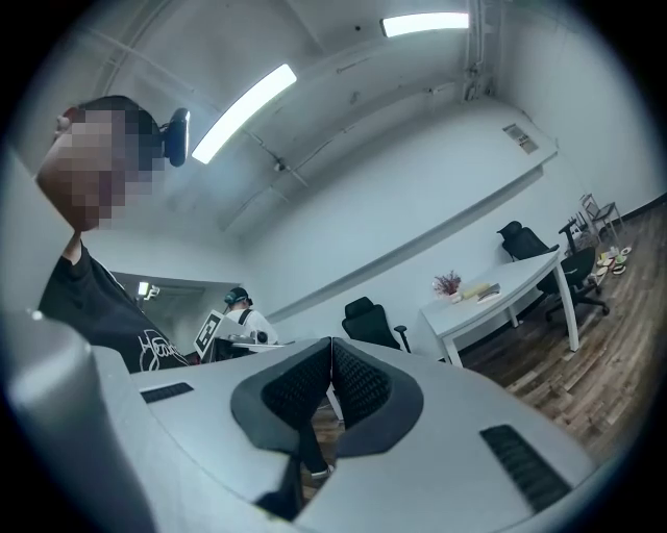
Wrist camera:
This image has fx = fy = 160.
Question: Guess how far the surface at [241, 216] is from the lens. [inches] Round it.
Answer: around 94 in

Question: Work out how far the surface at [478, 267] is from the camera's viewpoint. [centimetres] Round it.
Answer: around 142 cm

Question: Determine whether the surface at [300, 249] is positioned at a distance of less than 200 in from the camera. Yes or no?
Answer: yes

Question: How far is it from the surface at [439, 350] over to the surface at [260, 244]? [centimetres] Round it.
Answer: around 305 cm

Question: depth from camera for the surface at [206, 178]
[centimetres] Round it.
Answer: around 172 cm

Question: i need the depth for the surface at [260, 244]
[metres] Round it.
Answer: around 2.60 m

